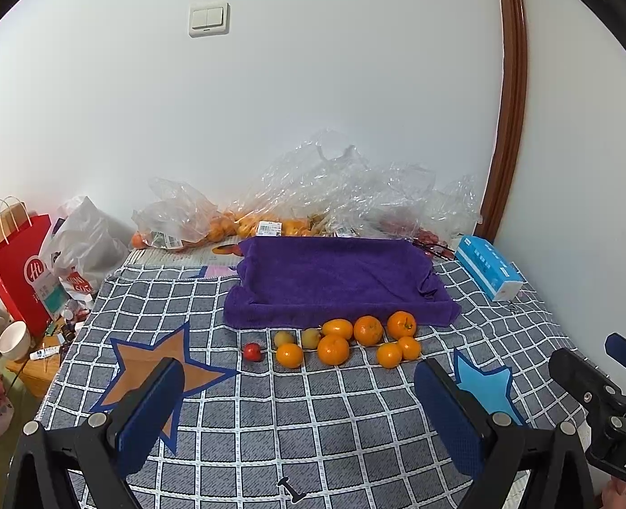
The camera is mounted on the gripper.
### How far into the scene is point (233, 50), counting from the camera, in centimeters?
46.7 centimeters

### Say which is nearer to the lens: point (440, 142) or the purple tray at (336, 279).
the purple tray at (336, 279)

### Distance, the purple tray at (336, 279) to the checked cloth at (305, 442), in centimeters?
29.8 centimeters

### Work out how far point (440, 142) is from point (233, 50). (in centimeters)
54.9 centimeters

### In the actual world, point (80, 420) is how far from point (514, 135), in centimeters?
108.6 centimeters

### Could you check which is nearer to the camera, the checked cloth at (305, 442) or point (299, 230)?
the checked cloth at (305, 442)

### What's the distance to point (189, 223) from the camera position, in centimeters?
45.0 centimeters

